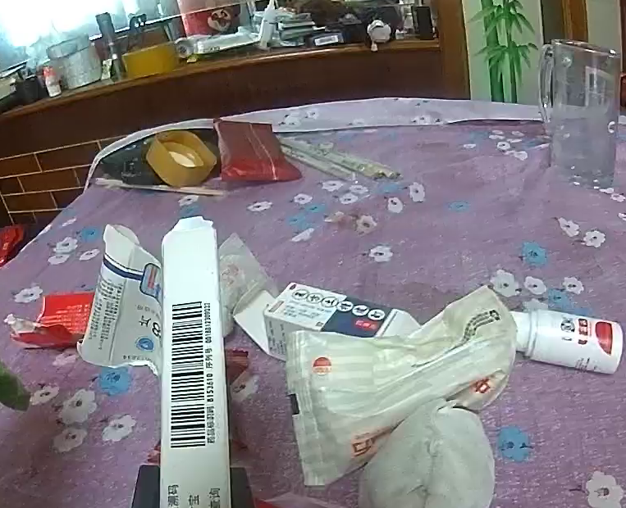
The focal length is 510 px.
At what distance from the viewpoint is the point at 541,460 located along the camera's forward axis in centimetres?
22.2

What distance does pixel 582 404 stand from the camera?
251 mm

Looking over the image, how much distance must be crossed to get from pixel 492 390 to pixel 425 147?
432mm

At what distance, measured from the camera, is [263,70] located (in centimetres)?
87.7

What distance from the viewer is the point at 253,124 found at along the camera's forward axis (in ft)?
2.146

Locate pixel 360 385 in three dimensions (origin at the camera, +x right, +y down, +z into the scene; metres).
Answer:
(0.023, 0.058, 0.224)

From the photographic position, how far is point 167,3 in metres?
1.012

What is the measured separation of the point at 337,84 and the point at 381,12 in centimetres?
17.3

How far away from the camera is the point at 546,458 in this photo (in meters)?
0.223

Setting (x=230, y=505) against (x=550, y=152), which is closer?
(x=230, y=505)

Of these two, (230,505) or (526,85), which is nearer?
(230,505)

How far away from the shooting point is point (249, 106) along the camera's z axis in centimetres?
91.3

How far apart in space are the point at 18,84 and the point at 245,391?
1073 mm

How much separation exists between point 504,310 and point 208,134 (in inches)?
17.83

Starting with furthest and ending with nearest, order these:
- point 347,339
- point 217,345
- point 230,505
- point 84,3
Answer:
1. point 84,3
2. point 347,339
3. point 217,345
4. point 230,505

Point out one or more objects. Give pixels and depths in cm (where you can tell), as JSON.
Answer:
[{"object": "tape roll", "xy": [182, 157], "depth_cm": 54.7}, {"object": "glass mug", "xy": [580, 112]}, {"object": "white bottle", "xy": [572, 342], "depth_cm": 26.2}, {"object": "small carton", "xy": [338, 321]}, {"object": "flat white medicine box", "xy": [190, 374], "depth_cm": 10.9}, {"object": "white wad", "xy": [428, 481], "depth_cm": 16.9}]

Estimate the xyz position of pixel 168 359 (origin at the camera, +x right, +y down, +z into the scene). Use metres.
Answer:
(-0.033, 0.024, 0.111)

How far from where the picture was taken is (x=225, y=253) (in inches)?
12.92
